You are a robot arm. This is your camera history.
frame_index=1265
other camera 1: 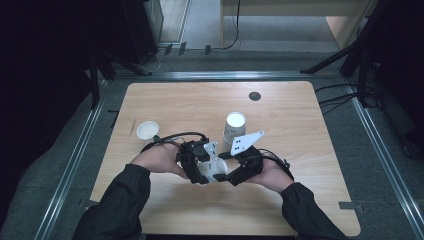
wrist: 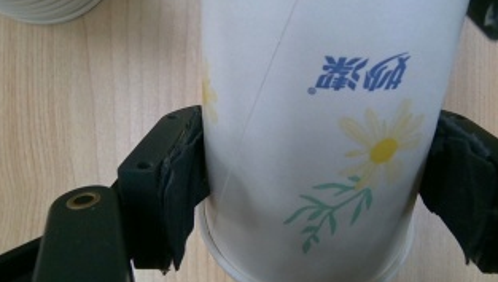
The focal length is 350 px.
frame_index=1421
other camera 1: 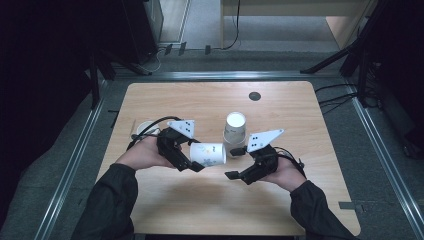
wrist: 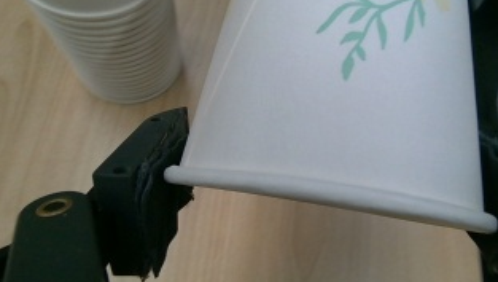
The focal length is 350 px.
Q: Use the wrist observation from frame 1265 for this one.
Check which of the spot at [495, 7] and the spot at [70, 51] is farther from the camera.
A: the spot at [70, 51]
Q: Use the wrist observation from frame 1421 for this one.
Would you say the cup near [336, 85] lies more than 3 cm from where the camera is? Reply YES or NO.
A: YES
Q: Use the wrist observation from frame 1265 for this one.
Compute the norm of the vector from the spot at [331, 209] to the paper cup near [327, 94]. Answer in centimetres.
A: 2.5 cm
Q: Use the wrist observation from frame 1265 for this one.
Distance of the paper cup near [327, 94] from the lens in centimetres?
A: 6.0 cm
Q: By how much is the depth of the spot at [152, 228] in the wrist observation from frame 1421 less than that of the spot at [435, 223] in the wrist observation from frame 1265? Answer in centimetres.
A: 9.8 cm
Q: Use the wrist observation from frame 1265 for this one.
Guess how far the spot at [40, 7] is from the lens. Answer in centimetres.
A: 15.2 cm
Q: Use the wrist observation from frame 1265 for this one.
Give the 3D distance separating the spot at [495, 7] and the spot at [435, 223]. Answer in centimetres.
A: 14.4 cm
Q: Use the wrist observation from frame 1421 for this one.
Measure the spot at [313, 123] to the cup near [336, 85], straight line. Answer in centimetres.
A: 0.9 cm
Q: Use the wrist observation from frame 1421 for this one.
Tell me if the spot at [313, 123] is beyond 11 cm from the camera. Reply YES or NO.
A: NO
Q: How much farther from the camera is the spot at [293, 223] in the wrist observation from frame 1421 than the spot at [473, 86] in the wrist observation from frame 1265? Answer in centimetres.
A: 6.0 cm
